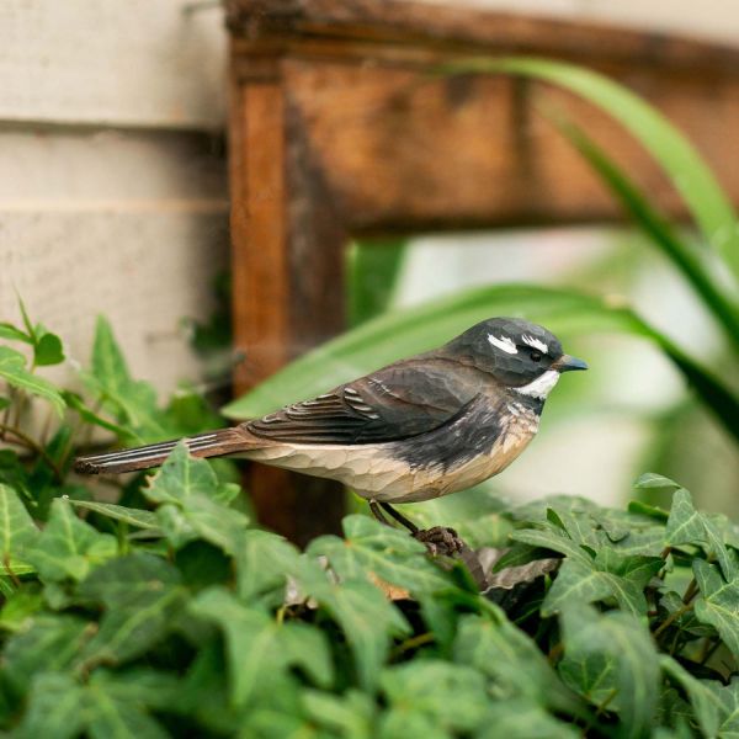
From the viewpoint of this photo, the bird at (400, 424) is 46.9 centimetres away.
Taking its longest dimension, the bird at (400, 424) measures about 15.3 centimetres.
